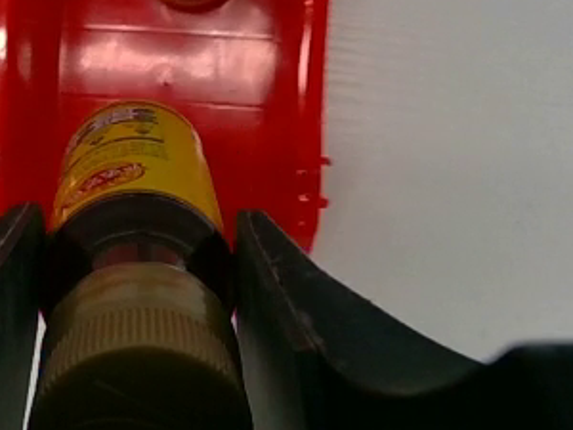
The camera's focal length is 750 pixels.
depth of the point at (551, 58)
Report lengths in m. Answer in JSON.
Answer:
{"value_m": 0.338}
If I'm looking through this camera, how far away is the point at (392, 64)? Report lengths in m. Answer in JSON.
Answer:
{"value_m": 0.332}
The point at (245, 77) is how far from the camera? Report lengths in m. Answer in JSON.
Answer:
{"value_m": 0.325}
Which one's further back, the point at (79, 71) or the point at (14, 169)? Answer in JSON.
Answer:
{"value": "point at (79, 71)"}
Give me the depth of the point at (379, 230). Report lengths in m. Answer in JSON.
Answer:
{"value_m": 0.341}
